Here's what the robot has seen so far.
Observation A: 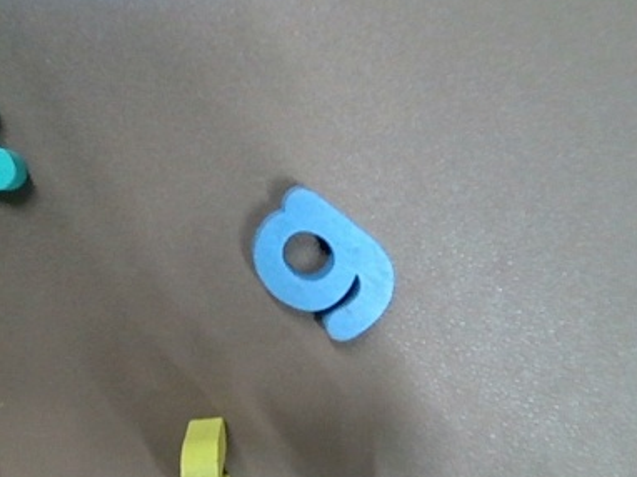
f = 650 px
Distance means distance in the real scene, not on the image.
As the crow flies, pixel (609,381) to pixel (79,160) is 13.5 cm.
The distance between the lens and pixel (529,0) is 14.9 cm.
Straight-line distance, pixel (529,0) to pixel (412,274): 6.5 cm.
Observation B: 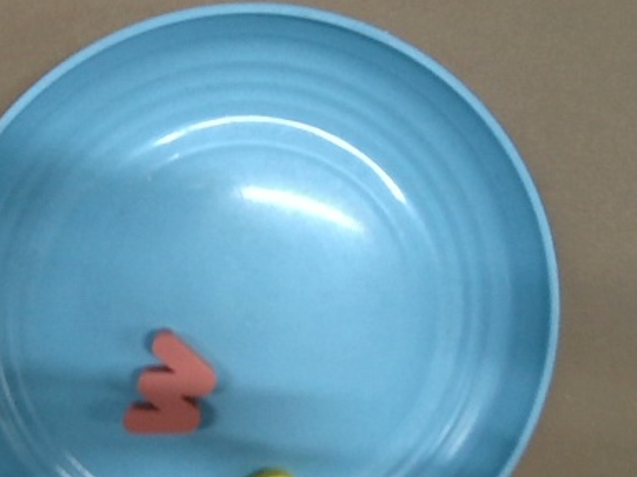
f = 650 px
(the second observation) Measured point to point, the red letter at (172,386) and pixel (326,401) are 5.4 cm apart.
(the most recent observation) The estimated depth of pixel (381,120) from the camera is 21.1 cm.
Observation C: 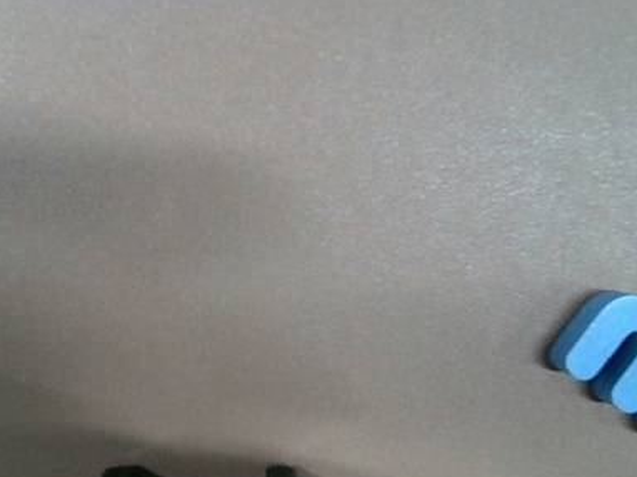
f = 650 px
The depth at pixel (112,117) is 14.2 cm.
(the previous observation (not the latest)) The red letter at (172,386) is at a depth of 20.4 cm.
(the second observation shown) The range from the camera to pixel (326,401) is 22.3 cm.
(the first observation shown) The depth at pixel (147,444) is 15.1 cm.
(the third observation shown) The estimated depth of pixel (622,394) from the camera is 15.4 cm.
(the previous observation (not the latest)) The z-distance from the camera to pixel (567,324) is 24.7 cm.
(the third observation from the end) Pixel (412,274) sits 15.3 cm from the camera.
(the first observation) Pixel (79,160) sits 14.3 cm from the camera.
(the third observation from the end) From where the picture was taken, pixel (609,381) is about 16.0 cm away.
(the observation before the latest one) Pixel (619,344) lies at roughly 25.3 cm from the camera.
